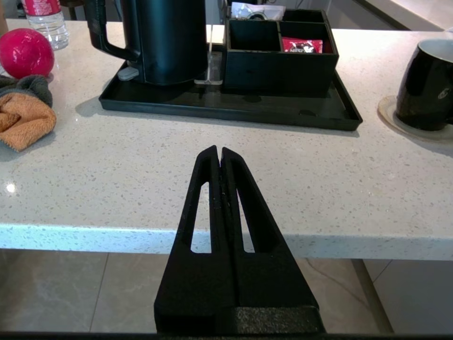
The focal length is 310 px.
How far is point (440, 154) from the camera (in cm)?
38.0
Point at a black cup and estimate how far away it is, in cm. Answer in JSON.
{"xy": [449, 76], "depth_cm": 35.6}
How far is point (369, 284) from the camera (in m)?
1.16
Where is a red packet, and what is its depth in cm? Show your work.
Location: (311, 47)
Endpoints: (282, 44), (321, 47)
Apparent span = √((321 − 282)² + (47 − 44)²) = 39 px
Actual span ≈ 6.2 cm
Distance = focal length × actual span ÷ apparent span = 310 × 6.2 ÷ 39 = 49.3 cm
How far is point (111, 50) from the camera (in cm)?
42.3
